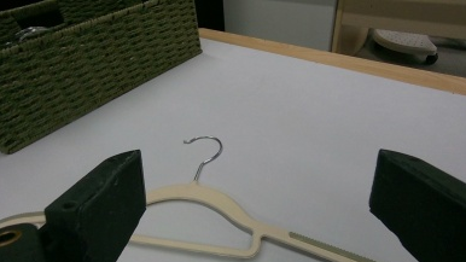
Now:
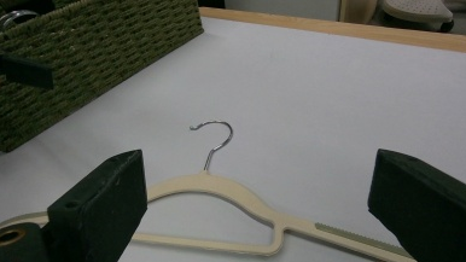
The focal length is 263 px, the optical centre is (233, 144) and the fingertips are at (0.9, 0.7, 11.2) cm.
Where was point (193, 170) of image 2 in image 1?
[184, 180]
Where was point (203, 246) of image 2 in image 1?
[188, 248]
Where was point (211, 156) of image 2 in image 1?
[201, 168]
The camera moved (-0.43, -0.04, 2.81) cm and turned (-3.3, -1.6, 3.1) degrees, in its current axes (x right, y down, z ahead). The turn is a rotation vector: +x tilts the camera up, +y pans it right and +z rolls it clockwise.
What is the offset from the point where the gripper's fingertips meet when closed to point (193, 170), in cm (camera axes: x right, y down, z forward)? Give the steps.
Match in image 1: (184, 180)
Lens distortion: small
Without the rotation = (184, 180) rotated by (3.3, 1.6, -3.1) degrees = (193, 167)
Shift in y = 167 - 170 = -3 px, too small to triangulate
Estimated depth: about 26.0 cm
Right of the camera = (x - centre x) * depth / focal length = (193 - 233) * 26.0 / 263 = -4.0 cm
Down from the camera = (y - centre y) * depth / focal length = (170 - 144) * 26.0 / 263 = 2.6 cm
From the fingertips = (right, down, depth) - fingertips = (-4.0, 2.6, 26.0) - (0.9, 0.7, 11.2) = (-4.9, 1.9, 14.8) cm
Between the fingers? no
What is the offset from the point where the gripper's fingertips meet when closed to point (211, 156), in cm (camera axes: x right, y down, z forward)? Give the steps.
Match in image 1: (201, 168)
Lens distortion: small
Without the rotation = (201, 168) rotated by (3.3, 1.6, -3.1) degrees = (209, 154)
Shift in x = 209 - 211 = -2 px, too small to triangulate
Estimated depth: about 26.9 cm
Right of the camera = (x - centre x) * depth / focal length = (211 - 233) * 26.9 / 263 = -2.3 cm
Down from the camera = (y - centre y) * depth / focal length = (156 - 144) * 26.9 / 263 = 1.2 cm
From the fingertips = (right, down, depth) - fingertips = (-2.3, 1.2, 26.9) - (0.9, 0.7, 11.2) = (-3.2, 0.5, 15.7) cm
Between the fingers? no
